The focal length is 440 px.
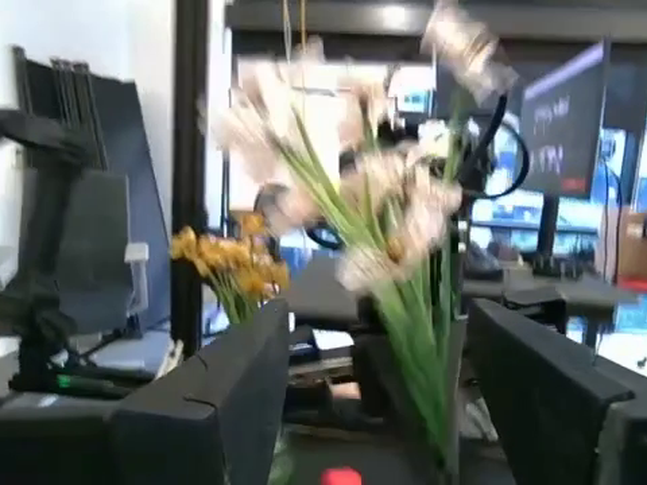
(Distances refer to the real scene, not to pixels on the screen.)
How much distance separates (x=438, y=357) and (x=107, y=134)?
3126 mm

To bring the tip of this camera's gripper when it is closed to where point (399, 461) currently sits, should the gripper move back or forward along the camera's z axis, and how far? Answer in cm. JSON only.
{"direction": "forward", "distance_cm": 43.9}

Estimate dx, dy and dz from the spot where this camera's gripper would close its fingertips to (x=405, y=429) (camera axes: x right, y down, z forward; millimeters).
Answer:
(25, 76, 110)

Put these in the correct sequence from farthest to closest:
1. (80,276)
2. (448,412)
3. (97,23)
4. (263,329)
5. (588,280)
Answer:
(97,23) > (80,276) > (588,280) > (448,412) > (263,329)

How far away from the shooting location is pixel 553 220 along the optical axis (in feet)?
4.255

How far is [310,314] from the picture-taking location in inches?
38.02

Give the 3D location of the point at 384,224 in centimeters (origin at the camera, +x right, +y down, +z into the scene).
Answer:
(3.3, -1.0, 23.1)

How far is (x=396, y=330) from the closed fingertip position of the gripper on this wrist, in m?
0.124

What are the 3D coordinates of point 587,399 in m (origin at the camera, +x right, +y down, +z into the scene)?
(0.037, 0.022, 0.060)

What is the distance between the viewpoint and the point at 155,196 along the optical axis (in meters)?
3.268

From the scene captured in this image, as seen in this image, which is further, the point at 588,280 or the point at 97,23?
the point at 97,23

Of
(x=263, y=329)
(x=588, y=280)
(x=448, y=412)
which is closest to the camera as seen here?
(x=263, y=329)

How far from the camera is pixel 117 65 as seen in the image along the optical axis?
125.94 inches

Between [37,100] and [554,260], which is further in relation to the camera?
[37,100]

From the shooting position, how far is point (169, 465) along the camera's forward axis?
0.159ft

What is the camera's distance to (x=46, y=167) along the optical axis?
2.107 feet

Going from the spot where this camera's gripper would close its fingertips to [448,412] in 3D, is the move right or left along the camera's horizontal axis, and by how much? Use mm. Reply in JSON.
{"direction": "right", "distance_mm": 45}

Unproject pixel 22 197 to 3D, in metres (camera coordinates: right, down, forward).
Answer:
(-1.662, -0.250, 2.503)

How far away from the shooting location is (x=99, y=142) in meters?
2.844

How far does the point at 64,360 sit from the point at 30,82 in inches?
99.07

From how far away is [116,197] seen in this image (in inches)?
90.98

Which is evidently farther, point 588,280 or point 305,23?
point 305,23

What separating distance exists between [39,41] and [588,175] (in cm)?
304.1

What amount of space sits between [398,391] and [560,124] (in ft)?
3.302

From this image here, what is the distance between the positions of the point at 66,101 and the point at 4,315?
2556 millimetres

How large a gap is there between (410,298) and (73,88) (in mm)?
3140

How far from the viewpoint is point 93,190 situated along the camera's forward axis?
90.81 inches
